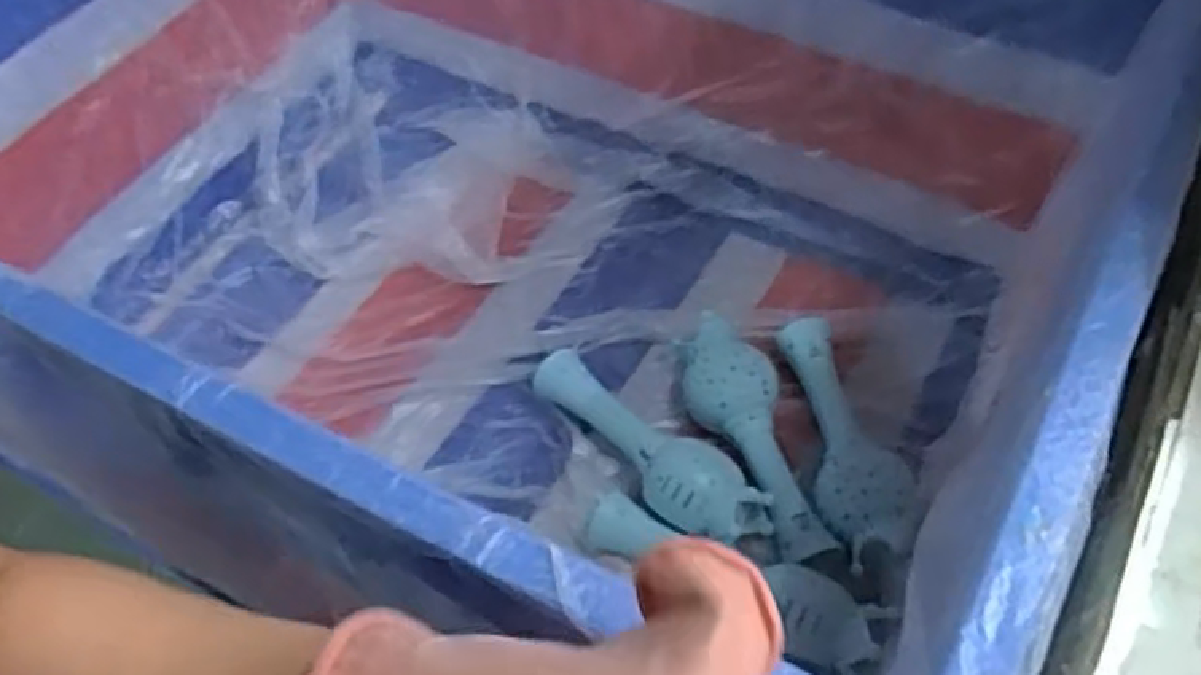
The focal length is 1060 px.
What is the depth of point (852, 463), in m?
0.832
